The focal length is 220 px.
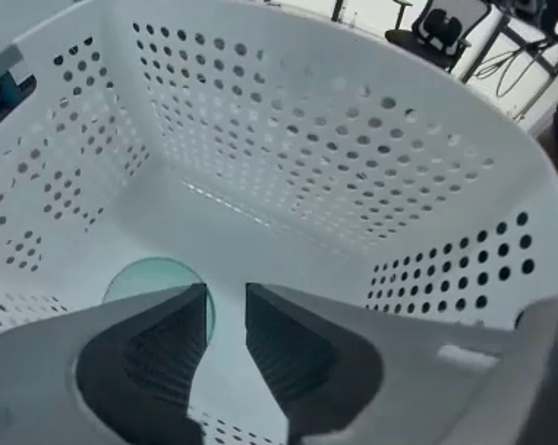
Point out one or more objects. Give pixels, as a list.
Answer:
- cup (141, 283)

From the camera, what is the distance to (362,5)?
5.734 ft

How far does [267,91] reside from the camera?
5.88 inches

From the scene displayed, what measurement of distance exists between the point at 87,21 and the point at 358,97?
22.5 centimetres

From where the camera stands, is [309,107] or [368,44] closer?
[368,44]

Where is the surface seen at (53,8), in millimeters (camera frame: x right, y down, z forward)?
(-1831, -1754, 688)

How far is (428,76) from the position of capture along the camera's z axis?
0.11 meters

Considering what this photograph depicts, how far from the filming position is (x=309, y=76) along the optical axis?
13.0cm

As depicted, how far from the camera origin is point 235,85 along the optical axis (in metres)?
0.15

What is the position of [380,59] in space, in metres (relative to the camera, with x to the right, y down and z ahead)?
(0.064, -0.091, 0.106)

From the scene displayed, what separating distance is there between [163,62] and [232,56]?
0.07 meters

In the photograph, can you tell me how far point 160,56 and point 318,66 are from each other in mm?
136

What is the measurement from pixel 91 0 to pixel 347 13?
2999 mm

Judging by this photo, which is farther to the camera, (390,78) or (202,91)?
(202,91)

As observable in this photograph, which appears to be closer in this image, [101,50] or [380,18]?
[101,50]

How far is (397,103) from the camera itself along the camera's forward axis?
128 millimetres

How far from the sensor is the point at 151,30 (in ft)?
0.39

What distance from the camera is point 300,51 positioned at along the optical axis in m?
0.12
